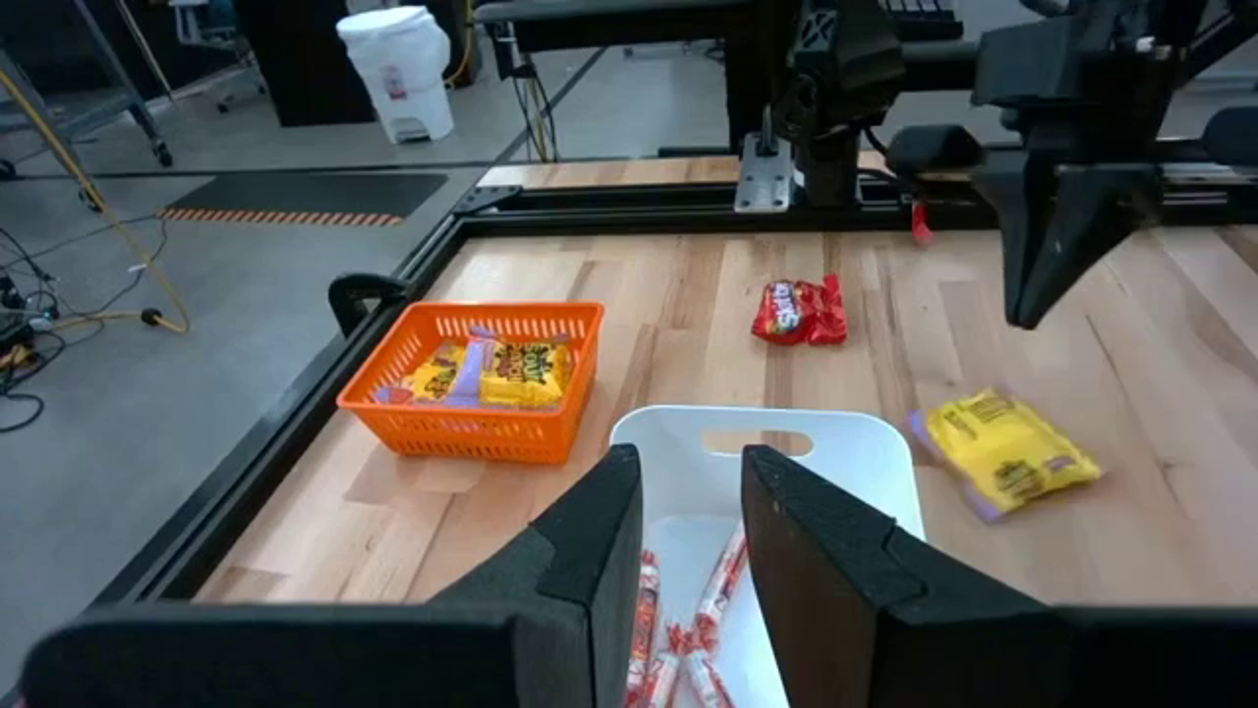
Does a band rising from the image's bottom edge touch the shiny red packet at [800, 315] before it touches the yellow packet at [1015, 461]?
no

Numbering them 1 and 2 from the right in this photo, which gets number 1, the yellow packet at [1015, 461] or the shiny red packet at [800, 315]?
the yellow packet

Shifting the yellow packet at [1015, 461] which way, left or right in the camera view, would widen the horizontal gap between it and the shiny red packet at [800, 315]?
right

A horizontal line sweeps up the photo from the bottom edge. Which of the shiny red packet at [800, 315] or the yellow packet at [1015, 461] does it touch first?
the yellow packet

